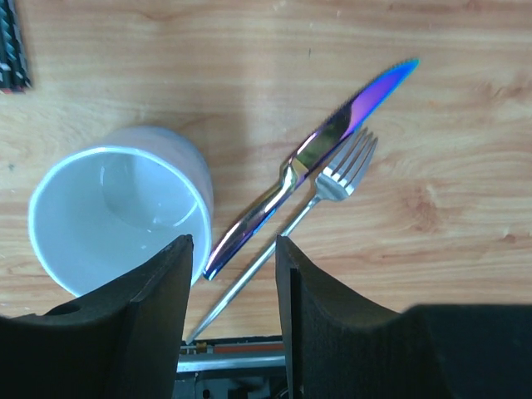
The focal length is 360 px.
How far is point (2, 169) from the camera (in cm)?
24.5
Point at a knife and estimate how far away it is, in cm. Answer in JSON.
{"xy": [347, 118], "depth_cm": 25.0}
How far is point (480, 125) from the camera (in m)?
0.261
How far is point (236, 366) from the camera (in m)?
0.315
